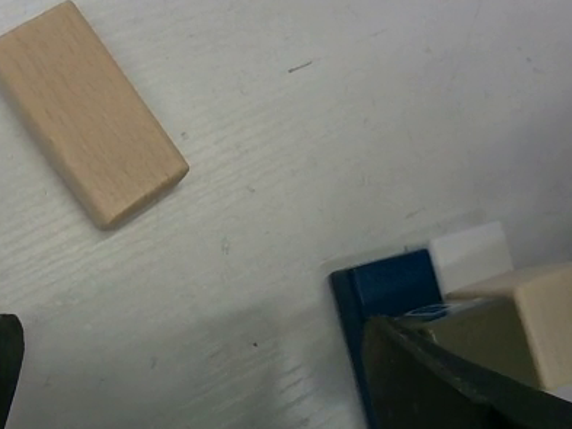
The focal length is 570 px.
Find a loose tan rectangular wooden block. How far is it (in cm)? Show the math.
Position in the image: (85, 115)
Endpoints: (38, 145), (128, 81)
Size in pixels = √((128 − 38)² + (145 − 81)²) = 110 px
True size ≈ 3.1 cm
Depth = focal length × true size ÷ size in pixels = 570 × 3.1 ÷ 110 = 16.1 cm
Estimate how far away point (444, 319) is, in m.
0.15
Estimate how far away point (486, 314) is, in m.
0.16
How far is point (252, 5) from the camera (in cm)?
19.8
